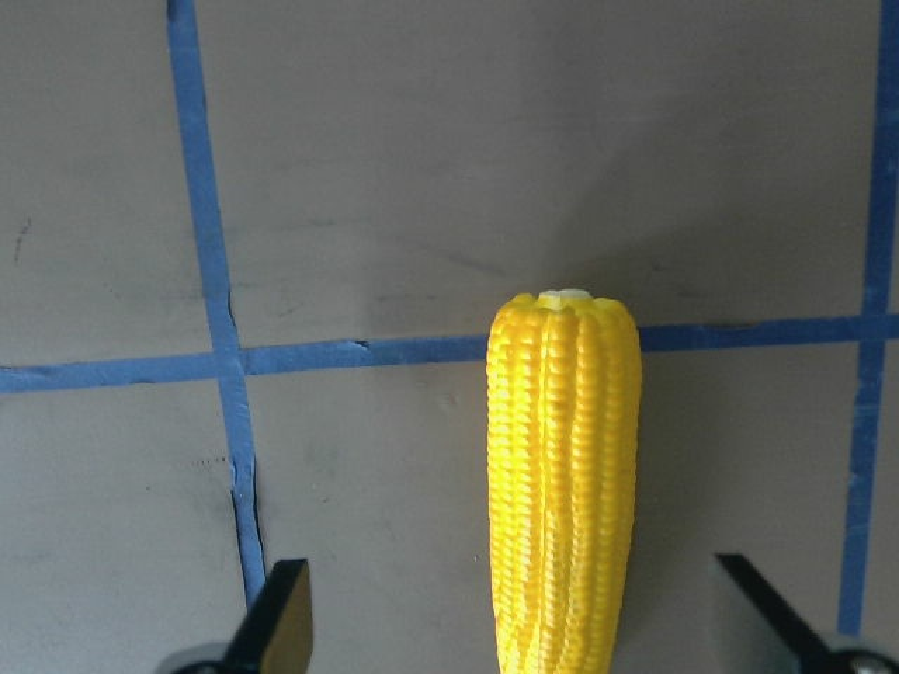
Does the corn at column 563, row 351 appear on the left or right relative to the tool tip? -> right
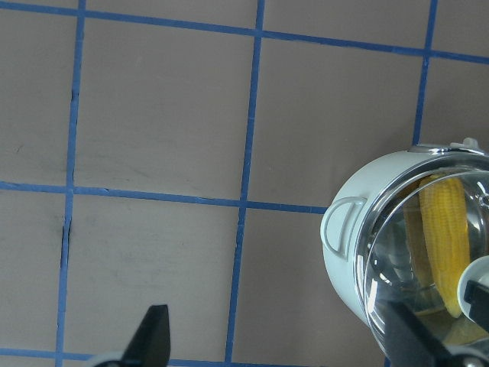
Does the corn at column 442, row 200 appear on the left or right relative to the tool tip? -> right
